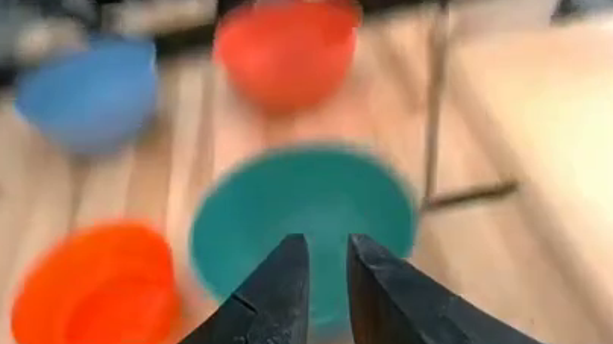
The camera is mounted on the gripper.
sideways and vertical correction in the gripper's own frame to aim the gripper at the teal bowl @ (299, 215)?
Left 0.1 inches, down 4.2 inches.
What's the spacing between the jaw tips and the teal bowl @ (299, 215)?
~10.9 inches.
